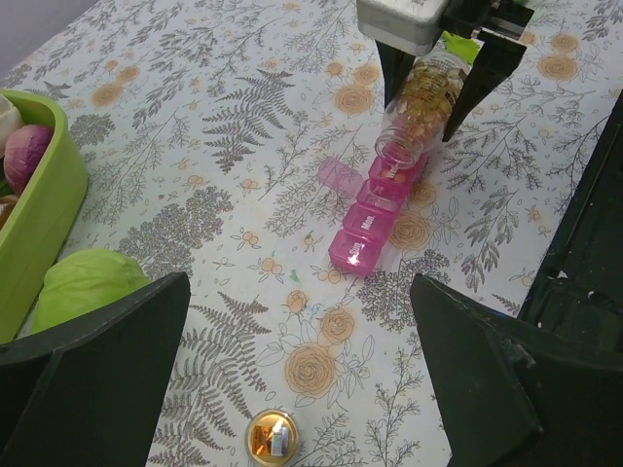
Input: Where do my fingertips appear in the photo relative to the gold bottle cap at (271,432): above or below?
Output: above
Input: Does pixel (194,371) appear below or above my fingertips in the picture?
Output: below
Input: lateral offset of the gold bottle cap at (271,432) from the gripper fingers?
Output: 2.2 cm left
